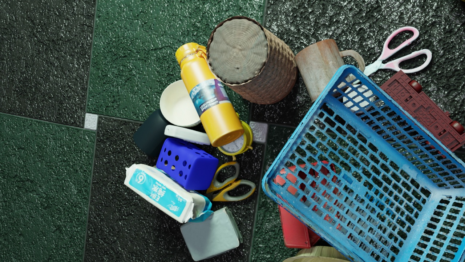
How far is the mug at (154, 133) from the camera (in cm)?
83.3
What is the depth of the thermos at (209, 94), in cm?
72.8
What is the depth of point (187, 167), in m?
0.740
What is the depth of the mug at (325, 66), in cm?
67.2
